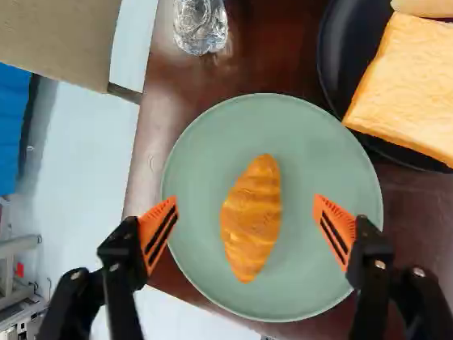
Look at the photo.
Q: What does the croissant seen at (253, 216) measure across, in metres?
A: around 0.066m
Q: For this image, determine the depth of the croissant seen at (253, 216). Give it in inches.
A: around 7.8in
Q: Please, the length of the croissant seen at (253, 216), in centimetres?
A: around 13.0cm
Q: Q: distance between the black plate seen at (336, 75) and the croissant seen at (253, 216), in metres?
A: around 0.178m
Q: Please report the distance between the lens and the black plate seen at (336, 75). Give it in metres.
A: around 0.212m
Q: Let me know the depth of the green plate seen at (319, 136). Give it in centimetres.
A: around 20.9cm
